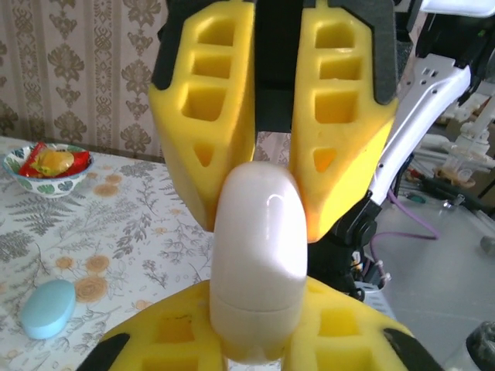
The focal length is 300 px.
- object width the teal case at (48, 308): 0.045 m.
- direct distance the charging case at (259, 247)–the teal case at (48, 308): 0.338 m.
